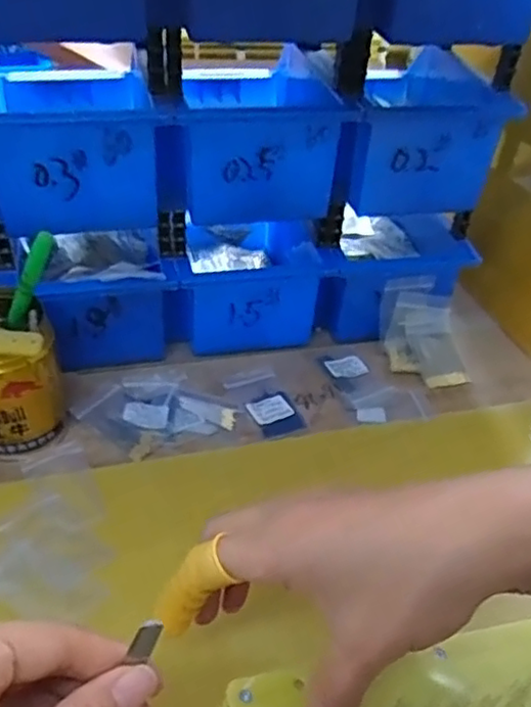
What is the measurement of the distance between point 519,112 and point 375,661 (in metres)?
0.361

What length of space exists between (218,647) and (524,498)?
7.37 inches

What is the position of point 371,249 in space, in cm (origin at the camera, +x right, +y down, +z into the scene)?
(8.8, -8.6, 55.6)

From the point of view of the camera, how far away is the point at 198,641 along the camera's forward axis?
334 millimetres

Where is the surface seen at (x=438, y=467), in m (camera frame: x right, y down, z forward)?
(0.107, 0.071, 0.410)

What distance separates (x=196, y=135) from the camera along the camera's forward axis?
0.400 m

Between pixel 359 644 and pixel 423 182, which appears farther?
pixel 423 182

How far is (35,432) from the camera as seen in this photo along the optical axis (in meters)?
0.412

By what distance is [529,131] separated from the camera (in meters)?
0.582

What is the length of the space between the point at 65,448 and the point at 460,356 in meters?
0.306

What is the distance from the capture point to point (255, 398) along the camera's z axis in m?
0.480

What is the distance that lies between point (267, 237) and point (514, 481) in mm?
436

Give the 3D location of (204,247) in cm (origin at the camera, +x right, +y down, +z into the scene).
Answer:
(-5.5, -9.5, 60.6)

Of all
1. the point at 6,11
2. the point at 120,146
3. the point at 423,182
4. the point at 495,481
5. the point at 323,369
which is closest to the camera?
the point at 495,481

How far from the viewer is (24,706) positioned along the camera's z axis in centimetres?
21.7

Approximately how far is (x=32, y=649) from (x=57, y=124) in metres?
0.278

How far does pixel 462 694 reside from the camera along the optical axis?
10.87 inches

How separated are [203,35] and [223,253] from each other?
23.6 centimetres

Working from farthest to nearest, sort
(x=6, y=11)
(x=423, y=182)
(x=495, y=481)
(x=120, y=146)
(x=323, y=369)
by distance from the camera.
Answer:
1. (x=323, y=369)
2. (x=423, y=182)
3. (x=120, y=146)
4. (x=6, y=11)
5. (x=495, y=481)

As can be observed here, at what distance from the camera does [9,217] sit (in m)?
0.409

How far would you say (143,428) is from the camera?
44.5 centimetres

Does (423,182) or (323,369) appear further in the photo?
(323,369)

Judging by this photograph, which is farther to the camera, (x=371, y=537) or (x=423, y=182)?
(x=423, y=182)
